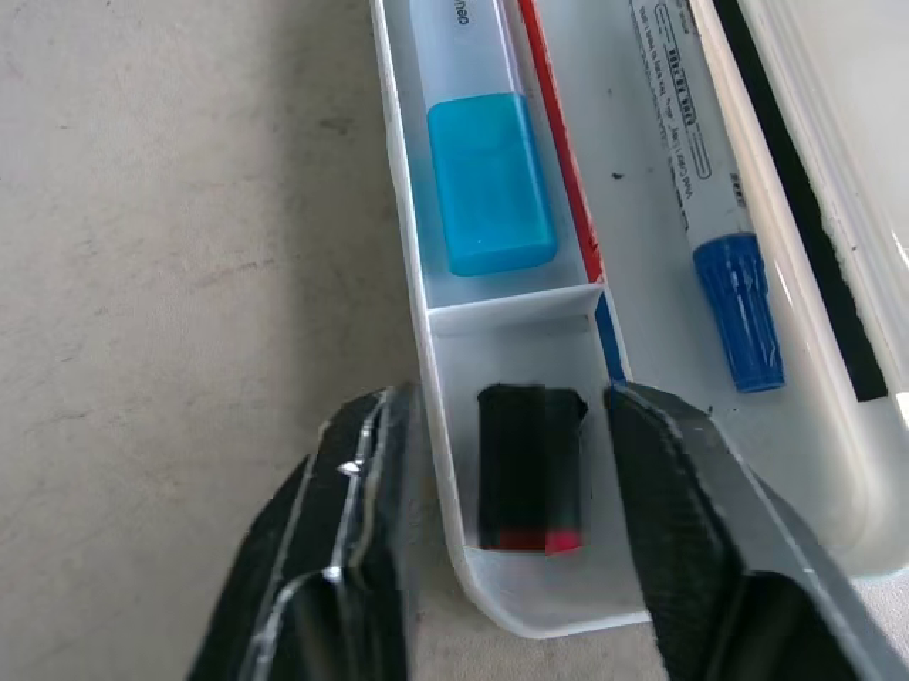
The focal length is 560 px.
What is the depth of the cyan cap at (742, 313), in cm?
10.9
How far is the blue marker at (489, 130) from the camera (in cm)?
12.3
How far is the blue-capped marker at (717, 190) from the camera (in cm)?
11.7
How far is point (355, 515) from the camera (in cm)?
6.3
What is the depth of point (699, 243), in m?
0.12
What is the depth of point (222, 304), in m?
0.13
